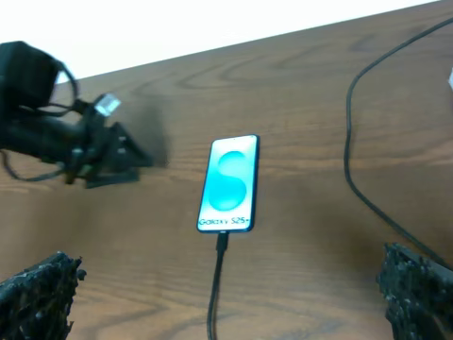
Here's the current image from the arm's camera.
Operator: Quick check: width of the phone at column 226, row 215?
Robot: 7.5 cm
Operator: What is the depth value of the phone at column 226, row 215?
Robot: That's 40.0 cm.
